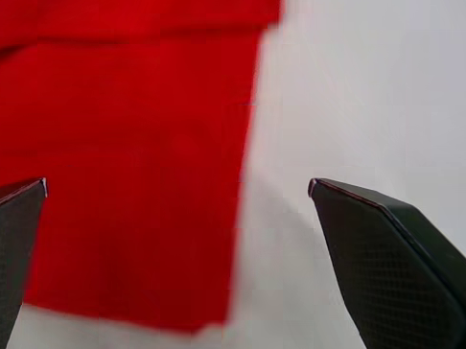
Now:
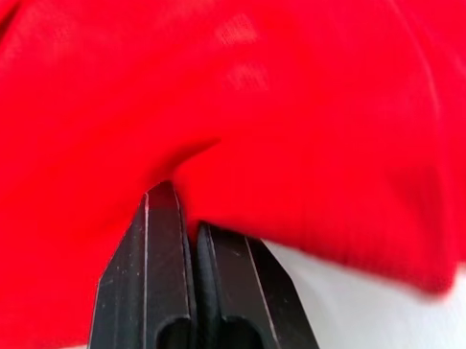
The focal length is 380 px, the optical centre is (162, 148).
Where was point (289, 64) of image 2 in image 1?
[174, 146]
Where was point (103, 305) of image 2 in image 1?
on the gripper
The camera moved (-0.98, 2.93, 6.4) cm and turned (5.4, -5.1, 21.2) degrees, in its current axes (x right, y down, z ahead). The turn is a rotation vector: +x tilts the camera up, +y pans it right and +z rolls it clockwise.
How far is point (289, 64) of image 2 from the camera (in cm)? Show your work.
In image 1: (174, 146)
Lens distortion: small
Without the rotation = (174, 146) rotated by (-5.4, 5.1, -21.2) degrees = (212, 171)
Parallax in y = 171 - 64 = 107 px
Pixels from centre = 171 - 148 = 23 px
Depth = (focal length × move down - pixels from centre × move ahead) / parallax = (380 × 2.93 - 23 × 6.4) / 107 = (1113.4 - 147.2) / 107 = 966.2 / 107 = 9.0 cm
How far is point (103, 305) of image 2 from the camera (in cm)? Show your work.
In image 1: it moves with the camera, so can't triangulate
Depth by eye ≈ 5.9 cm
